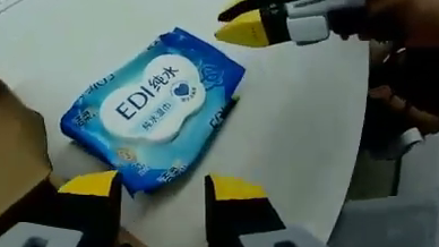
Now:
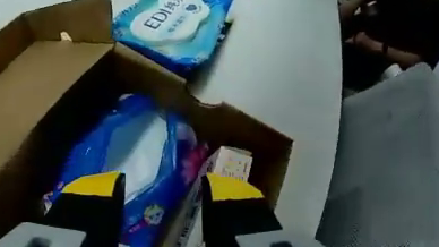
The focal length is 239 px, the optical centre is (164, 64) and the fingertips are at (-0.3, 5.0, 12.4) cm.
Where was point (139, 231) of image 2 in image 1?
out of view
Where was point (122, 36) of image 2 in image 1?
[88, 121]
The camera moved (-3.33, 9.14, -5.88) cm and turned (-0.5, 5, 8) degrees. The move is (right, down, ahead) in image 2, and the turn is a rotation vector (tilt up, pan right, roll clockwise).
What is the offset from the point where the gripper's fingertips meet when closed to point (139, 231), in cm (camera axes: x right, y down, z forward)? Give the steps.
Same point in image 1: out of view, so can't triangulate
Estimated depth ≈ 13.7 cm
Right of the camera ≈ -1.7 cm
Down from the camera ≈ 11.7 cm
From the fingertips = (right, down, depth) - fingertips = (-1.7, 11.7, 13.7) - (-0.3, 5.0, 12.4) = (-1.4, 6.7, 1.3) cm
Between the fingers? no
